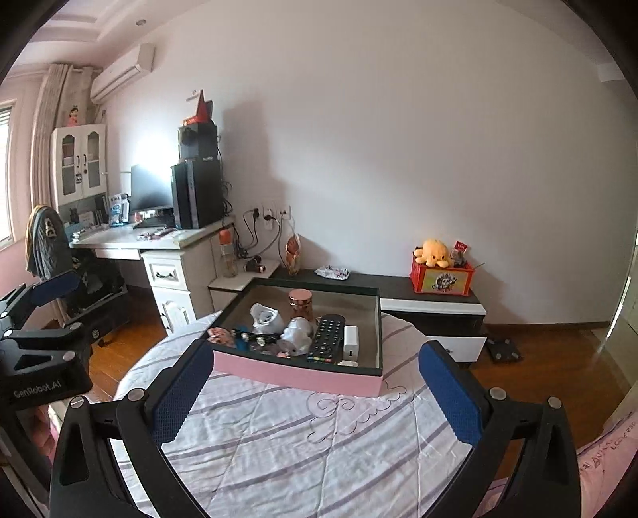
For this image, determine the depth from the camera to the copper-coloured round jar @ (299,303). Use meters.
About 0.47 m.

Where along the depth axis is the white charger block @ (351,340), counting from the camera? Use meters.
The camera is 0.37 m from the white charger block @ (351,340).

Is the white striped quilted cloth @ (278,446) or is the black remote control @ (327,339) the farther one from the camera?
That would be the black remote control.

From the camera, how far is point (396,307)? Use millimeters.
Approximately 1100 mm.

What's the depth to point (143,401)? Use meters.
Approximately 0.06 m.

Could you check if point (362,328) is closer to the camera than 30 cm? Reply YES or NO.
NO

